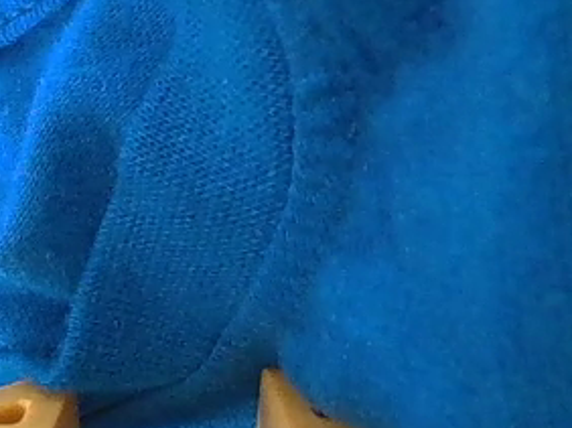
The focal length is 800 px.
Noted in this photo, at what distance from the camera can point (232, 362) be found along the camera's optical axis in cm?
9.1

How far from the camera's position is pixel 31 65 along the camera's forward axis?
92 mm

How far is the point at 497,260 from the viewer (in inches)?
2.66

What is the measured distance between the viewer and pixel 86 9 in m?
0.09

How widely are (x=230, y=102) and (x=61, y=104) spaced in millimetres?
21

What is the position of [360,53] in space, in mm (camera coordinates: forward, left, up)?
(73, -7, 15)

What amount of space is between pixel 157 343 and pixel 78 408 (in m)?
0.01

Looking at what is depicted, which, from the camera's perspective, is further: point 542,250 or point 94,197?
point 94,197

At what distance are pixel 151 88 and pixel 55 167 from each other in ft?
0.05

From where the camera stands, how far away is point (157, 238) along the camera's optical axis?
8.6cm

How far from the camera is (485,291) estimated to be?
6.9cm

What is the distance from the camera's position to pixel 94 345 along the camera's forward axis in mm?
90

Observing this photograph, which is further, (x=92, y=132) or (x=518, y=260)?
(x=92, y=132)

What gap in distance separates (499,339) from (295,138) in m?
0.03

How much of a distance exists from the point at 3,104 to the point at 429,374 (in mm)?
57

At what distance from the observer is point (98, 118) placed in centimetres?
8.7

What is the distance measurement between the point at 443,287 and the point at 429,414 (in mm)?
11

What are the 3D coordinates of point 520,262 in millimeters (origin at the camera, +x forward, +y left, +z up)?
(67, -18, -4)

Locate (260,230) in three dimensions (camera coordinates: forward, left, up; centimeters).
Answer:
(8.3, 0.3, -0.2)

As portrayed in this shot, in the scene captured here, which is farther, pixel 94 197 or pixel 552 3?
pixel 94 197

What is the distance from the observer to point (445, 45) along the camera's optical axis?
0.224 feet
